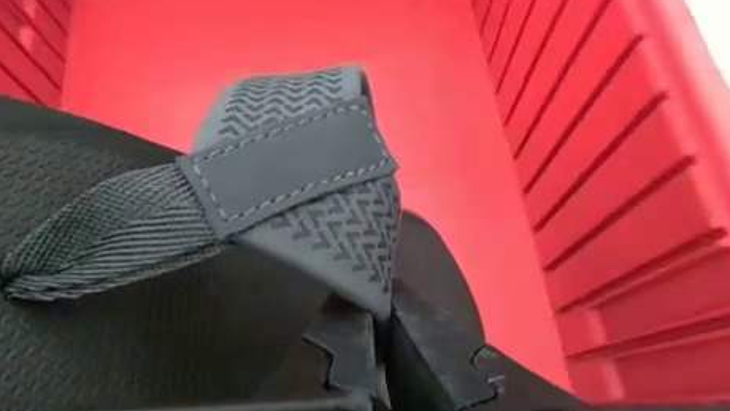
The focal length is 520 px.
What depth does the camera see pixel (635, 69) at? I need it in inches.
9.8
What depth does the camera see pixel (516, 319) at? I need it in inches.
14.9
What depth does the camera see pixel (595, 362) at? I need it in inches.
12.7
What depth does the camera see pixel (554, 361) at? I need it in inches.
14.4
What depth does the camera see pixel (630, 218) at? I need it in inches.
10.6
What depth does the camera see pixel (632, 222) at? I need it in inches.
10.6
